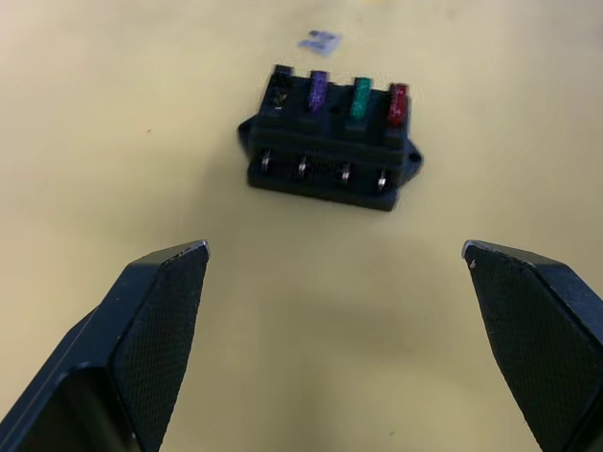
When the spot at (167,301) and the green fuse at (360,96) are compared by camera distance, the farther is the green fuse at (360,96).
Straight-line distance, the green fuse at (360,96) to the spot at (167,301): 10.3 cm.
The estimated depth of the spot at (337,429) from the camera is 11.3 cm.
